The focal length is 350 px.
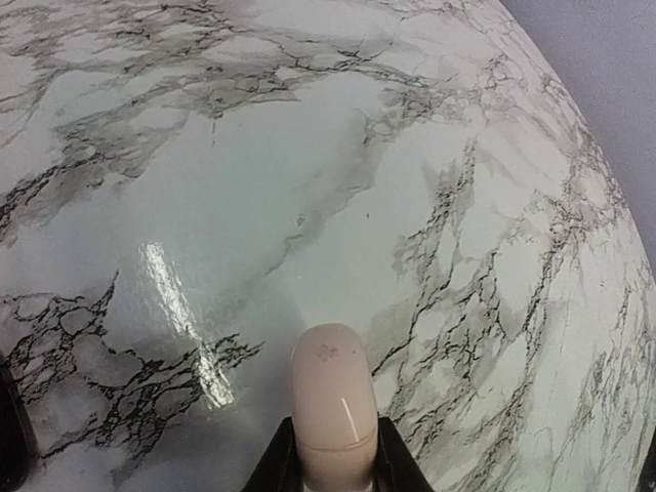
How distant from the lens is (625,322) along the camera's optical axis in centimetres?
28.1

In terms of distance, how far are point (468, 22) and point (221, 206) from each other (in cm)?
35.7

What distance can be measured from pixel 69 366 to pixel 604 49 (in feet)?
2.27

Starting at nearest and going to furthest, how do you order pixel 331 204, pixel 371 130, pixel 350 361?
pixel 350 361 → pixel 331 204 → pixel 371 130

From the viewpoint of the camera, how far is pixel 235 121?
144mm

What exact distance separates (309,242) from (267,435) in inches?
3.08

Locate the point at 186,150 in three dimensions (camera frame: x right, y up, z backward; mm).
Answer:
(-62, 42, -130)

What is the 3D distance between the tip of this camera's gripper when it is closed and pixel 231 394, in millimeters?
42

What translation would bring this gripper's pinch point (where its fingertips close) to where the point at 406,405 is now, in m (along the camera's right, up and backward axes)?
(0.031, -0.014, -0.047)

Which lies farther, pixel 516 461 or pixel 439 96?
pixel 439 96

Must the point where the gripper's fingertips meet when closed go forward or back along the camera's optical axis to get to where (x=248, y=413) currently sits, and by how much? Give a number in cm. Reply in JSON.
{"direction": "forward", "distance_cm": 1.9}

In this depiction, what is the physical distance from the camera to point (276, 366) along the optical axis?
0.12 m

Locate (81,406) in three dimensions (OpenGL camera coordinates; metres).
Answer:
(-0.085, -0.052, -0.087)

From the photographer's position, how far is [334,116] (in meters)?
0.17

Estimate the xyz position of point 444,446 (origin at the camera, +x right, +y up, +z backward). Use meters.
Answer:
(0.052, -0.092, -0.142)

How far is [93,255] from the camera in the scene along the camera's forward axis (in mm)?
103

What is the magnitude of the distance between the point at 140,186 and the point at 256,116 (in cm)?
6.3

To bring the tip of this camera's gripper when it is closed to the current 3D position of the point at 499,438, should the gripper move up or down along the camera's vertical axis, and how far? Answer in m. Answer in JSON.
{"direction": "down", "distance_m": 0.050}

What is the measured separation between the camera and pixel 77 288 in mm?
98

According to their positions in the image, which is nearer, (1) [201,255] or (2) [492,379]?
(1) [201,255]

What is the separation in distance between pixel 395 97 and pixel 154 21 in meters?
0.15

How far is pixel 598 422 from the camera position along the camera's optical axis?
21.0 centimetres

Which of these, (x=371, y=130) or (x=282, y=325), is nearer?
(x=282, y=325)

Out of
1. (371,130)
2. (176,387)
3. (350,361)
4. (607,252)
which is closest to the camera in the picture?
(350,361)

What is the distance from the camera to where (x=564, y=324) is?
21.4 centimetres

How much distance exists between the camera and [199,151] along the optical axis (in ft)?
0.44

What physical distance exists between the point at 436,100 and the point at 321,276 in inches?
6.19
